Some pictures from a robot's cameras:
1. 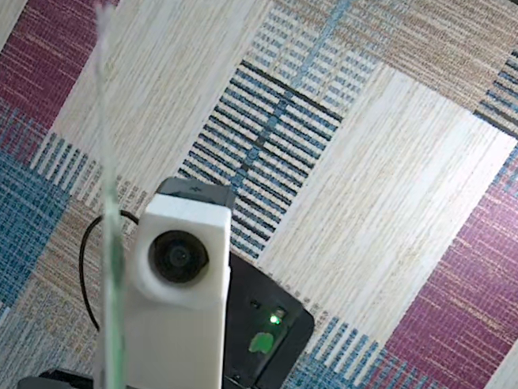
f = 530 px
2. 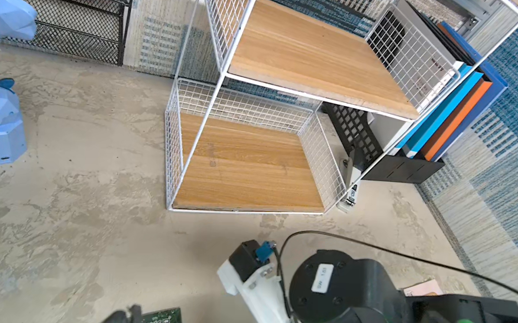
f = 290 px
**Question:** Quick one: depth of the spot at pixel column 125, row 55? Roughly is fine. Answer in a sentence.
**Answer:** The z-distance from the camera to the spot at pixel column 125, row 55 is 60 cm.

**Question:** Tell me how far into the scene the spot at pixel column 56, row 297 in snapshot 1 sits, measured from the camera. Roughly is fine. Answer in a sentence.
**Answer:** By my estimate, the spot at pixel column 56, row 297 in snapshot 1 is 74 cm from the camera.

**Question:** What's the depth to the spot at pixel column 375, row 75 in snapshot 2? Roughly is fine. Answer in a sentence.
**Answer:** Looking through the camera, the spot at pixel column 375, row 75 in snapshot 2 is about 42 cm away.

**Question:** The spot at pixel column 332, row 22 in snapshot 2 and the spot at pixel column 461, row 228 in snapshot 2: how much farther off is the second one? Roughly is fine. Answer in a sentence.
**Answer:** Subtracting the depth of the spot at pixel column 332, row 22 in snapshot 2 from that of the spot at pixel column 461, row 228 in snapshot 2 gives 10 cm.

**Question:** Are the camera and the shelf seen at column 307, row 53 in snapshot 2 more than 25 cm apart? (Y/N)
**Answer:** Y

